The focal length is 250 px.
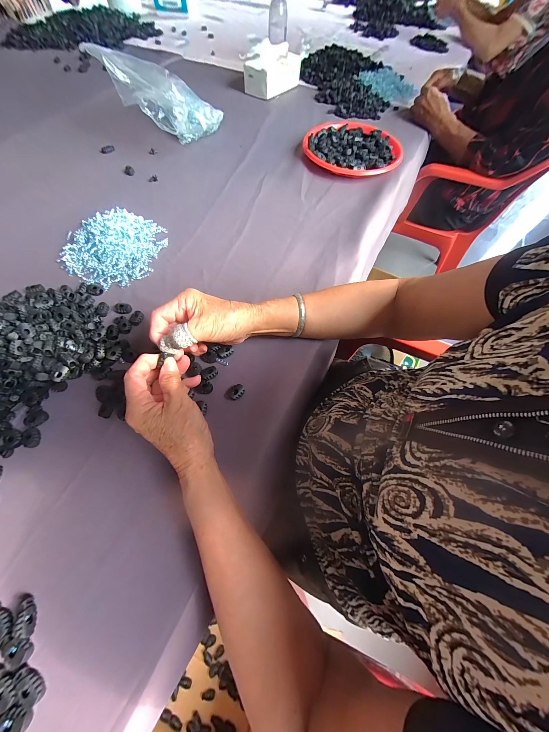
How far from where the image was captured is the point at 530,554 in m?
0.12

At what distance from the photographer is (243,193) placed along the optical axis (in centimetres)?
52.8

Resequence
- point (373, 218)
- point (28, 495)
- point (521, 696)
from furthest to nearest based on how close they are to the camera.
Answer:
point (373, 218) > point (28, 495) > point (521, 696)

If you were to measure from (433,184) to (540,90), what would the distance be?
0.22 meters

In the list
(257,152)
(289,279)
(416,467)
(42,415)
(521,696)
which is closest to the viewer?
(521,696)

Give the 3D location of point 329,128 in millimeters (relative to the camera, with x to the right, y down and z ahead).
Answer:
(137, -597, 617)

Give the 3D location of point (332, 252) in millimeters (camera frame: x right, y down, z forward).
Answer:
(107, -209, 454)

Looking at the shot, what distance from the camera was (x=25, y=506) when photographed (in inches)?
10.74

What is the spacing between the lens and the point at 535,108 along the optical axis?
0.54 meters

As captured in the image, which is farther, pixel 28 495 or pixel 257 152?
pixel 257 152

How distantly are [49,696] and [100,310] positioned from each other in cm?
41.0

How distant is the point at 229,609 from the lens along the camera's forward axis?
0.655ft

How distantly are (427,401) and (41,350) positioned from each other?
46.4cm

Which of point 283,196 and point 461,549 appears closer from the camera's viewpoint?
point 461,549

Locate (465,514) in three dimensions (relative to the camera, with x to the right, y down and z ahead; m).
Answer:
(0.117, 0.091, 0.151)

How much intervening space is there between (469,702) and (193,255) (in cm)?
54.9

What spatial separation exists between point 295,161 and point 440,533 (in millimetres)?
735

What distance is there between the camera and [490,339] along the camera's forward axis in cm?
21.3

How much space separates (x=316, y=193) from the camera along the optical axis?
0.54 m

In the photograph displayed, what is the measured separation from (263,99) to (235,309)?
0.86 metres

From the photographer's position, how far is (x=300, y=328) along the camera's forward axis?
0.34m

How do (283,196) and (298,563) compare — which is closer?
(298,563)

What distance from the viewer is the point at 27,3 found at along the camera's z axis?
1062 mm
